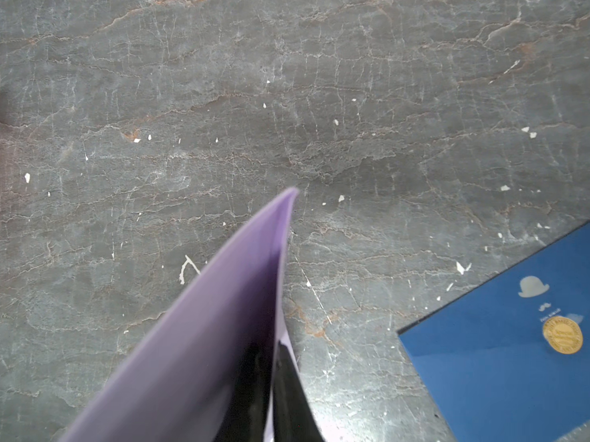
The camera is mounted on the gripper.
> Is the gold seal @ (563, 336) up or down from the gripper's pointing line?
You'd move down.
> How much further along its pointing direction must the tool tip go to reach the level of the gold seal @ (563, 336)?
83 millimeters more.
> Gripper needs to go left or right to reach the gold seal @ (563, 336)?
Confirmed: right.
